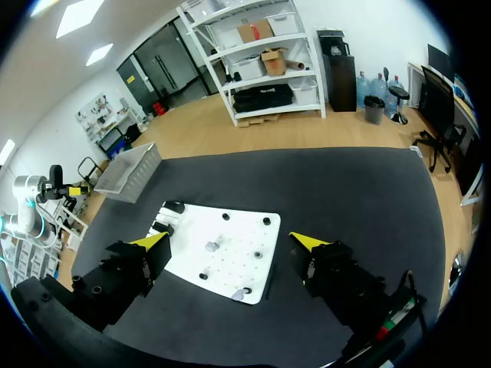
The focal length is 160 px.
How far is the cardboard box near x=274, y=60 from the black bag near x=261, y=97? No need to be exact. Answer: Looks like 606 mm.
